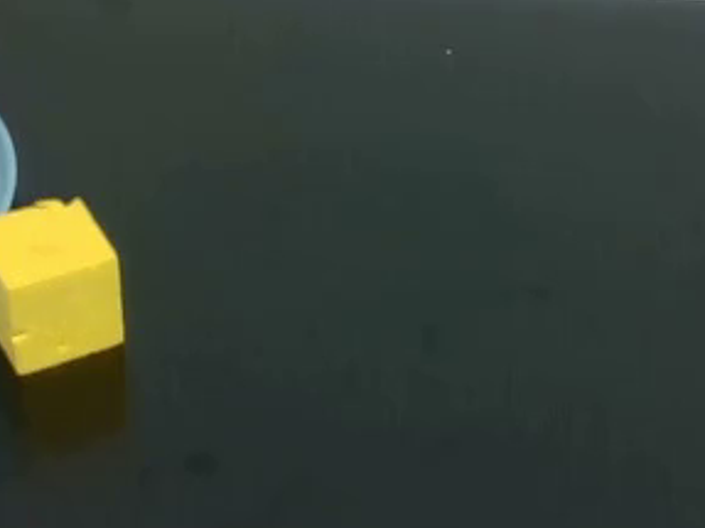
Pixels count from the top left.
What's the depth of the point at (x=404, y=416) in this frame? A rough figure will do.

Roughly 38 cm.

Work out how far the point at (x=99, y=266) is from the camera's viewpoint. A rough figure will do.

Maybe 38 cm.

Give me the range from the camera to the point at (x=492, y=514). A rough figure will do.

It's about 36 cm away.

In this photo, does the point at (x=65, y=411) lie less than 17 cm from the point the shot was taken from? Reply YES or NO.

NO

